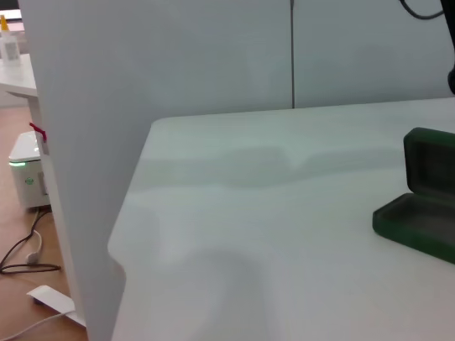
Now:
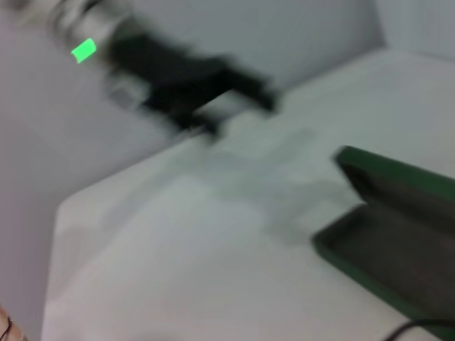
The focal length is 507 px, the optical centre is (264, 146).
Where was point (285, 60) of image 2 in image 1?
[413, 80]
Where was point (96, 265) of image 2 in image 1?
[183, 179]
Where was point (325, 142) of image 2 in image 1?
hidden
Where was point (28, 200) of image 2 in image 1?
[125, 106]
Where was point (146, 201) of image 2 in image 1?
[242, 146]
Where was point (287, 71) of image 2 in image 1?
[410, 92]
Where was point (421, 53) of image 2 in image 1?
out of view
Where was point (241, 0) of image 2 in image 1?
[400, 5]
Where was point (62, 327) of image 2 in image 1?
[139, 214]
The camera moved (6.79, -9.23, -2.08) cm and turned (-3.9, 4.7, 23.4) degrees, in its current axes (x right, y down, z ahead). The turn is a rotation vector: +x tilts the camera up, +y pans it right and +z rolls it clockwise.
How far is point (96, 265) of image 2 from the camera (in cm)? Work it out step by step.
Same point in image 1: (183, 179)
Lens distortion: small
With the camera's turn undone = (183, 179) rotated by (3.9, -4.7, -23.4) degrees = (154, 184)
Disparity in y = 184 - 265 = -81 px
Pixels from centre = 184 - 146 = 38 px
Depth = (focal length * move down - pixels from centre * move ahead) / disparity = (507 * (-9.23) - 38 * (-2.08)) / (-81) = (-4679.61 - (-79.04)) / (-81) = -4600.57 / (-81) = 56.8 cm
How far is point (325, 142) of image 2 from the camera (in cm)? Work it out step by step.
Same point in image 1: hidden, so can't triangulate
Depth ≈ 62.7 cm
